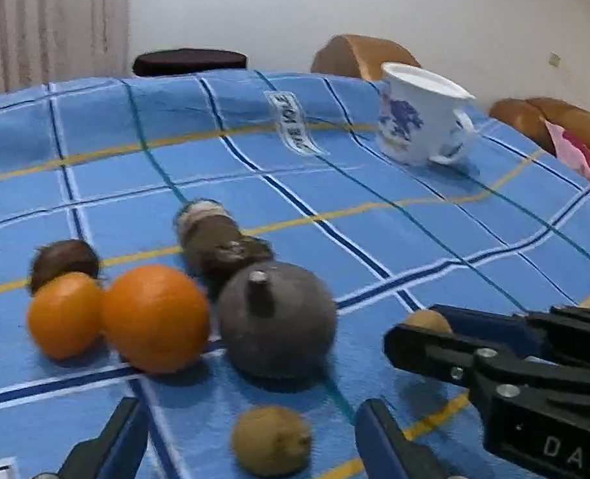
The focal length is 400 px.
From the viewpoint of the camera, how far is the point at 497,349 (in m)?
0.123

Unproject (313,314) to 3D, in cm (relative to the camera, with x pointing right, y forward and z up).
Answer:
(0.7, 15.1, -2.9)

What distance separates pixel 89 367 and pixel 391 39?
2754 mm

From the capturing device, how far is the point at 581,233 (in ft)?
1.072

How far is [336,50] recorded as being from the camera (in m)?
1.570

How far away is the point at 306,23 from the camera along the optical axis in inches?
91.45

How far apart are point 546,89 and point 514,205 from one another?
114.17 inches

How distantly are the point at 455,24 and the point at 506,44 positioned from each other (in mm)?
401

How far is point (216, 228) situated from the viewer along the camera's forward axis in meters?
0.209

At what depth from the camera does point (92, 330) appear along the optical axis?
15.1cm

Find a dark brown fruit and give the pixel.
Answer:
(65,260)

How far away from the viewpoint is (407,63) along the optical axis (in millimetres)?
1364

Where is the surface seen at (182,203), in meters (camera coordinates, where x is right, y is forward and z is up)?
(-0.080, 0.277, 0.027)

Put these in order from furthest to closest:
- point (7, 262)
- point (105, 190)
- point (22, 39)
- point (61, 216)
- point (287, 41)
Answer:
point (287, 41), point (22, 39), point (105, 190), point (61, 216), point (7, 262)

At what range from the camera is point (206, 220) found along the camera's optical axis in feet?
0.694

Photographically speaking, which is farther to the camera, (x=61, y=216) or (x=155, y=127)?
(x=155, y=127)

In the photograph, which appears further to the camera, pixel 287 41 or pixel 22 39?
pixel 287 41

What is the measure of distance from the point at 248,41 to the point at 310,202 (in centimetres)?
242.8
